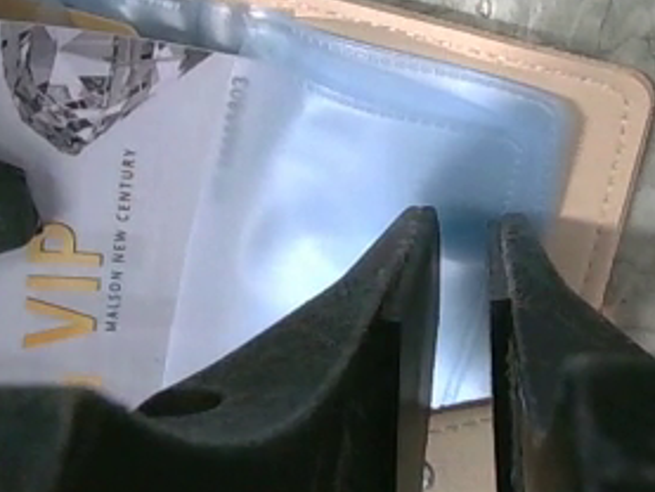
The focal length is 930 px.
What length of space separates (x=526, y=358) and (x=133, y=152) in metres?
0.097

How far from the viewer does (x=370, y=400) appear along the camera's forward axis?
8.6 centimetres

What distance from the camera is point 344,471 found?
0.072 m

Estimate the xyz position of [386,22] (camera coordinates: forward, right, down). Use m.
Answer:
(0.144, 0.009, -0.035)

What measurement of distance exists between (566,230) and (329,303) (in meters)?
0.058

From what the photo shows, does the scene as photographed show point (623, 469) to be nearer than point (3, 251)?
Yes

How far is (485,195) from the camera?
0.488ft

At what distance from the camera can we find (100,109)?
0.525 ft

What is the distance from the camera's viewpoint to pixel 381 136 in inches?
5.98

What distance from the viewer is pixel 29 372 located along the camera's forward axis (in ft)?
0.605

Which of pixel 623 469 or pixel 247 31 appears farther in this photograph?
pixel 247 31

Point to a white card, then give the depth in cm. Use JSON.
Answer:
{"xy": [128, 244], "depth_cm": 17.4}

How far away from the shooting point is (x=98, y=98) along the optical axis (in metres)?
0.159

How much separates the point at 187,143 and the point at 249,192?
1.3cm

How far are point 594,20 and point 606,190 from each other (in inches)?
1.08

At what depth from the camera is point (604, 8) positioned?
5.08 inches

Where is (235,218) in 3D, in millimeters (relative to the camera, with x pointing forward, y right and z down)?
(171, -16, -5)

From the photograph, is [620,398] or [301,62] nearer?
[620,398]
